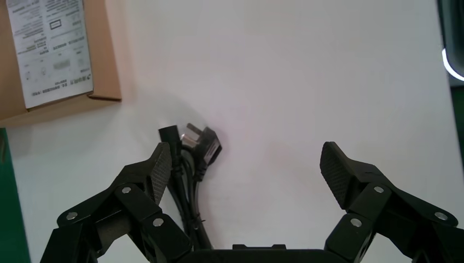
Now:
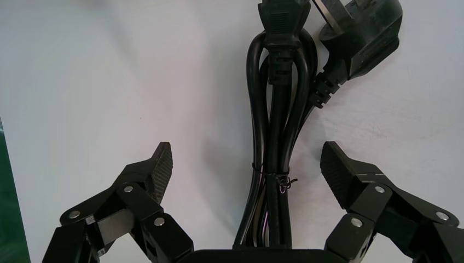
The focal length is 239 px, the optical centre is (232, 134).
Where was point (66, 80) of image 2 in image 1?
[76, 194]
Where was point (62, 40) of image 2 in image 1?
[72, 172]
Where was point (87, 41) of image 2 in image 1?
[87, 169]
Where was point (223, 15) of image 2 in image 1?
[155, 141]
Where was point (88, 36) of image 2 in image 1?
[87, 166]
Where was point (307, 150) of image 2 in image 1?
[214, 199]
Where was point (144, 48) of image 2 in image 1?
[119, 166]
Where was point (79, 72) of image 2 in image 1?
[83, 187]
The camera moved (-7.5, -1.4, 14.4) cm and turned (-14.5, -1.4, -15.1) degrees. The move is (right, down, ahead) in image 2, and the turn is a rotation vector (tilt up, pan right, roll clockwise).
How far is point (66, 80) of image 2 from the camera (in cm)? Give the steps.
In image 1: (76, 194)
Lens distortion: small
Without the rotation = (76, 194) rotated by (14.5, 1.4, 15.1) degrees = (83, 92)
Shift in x = 83 - 66 = 17 px
Pixels from centre = 83 - 232 = -149 px
Depth = (focal length * move right - pixels from centre * move ahead) / shift = (239 * (-7.5) - (-149) * 14.4) / 17 = (-1792.5 - (-2145.6)) / 17 = 353.1 / 17 = 20.8 cm
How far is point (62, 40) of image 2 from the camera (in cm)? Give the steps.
In image 1: (72, 172)
Lens distortion: small
Without the rotation = (72, 172) rotated by (14.5, 1.4, 15.1) degrees = (82, 70)
Shift in y = 70 - 40 = 30 px
Pixels from centre = 70 - 134 = -64 px
Depth = (focal length * move down - pixels from centre * move ahead) / shift = (239 * (-1.4) - (-64) * 14.4) / 30 = (-334.6 - (-921.6)) / 30 = 587 / 30 = 19.6 cm
